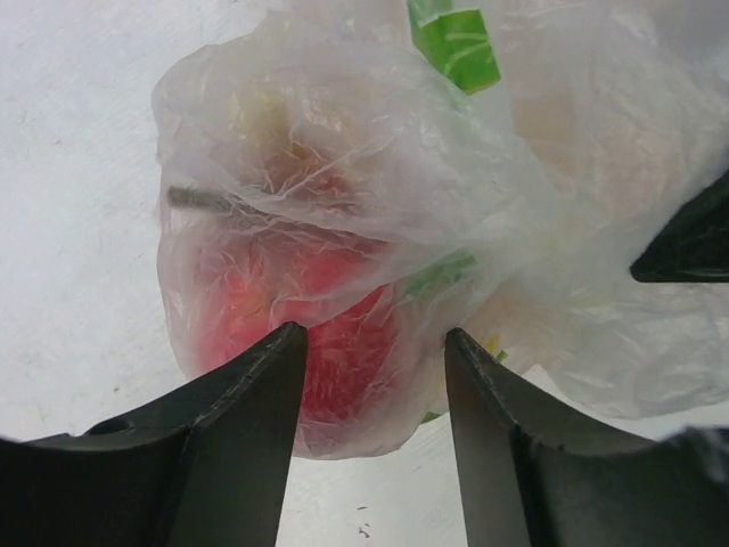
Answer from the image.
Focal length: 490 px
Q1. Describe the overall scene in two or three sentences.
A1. A crumpled, translucent plastic bag lies on a pale surface, with reddish contents showing through it and some green patches visible. Black gripper fingers reach in from the bottom of the view, and another dark shape juts in at the right edge.

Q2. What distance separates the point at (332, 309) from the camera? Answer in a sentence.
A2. I'd say 16.1cm.

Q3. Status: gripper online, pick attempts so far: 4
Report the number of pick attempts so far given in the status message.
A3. 4 pick attempts

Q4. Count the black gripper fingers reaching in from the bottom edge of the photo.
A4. There are two black gripper fingers at the bottom edge.

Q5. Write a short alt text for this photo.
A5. Black gripper over a translucent plastic bag

